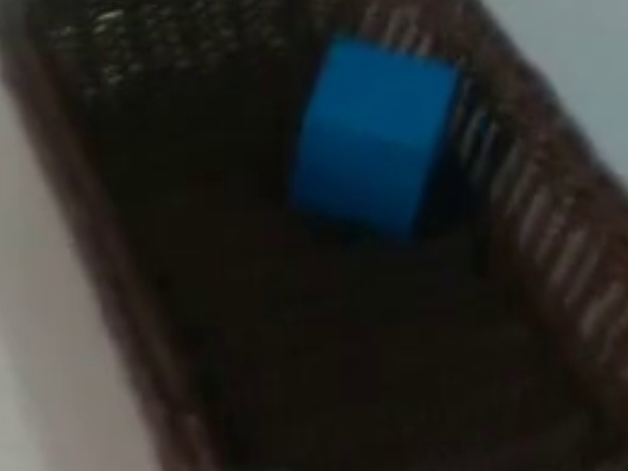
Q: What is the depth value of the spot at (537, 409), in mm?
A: 524 mm
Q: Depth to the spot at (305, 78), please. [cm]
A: 63.2 cm
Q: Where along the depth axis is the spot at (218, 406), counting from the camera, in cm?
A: 51.2 cm
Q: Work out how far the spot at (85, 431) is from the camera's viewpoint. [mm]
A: 514 mm
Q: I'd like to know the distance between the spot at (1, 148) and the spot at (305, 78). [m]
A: 0.130 m
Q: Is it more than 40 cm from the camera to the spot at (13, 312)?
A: yes
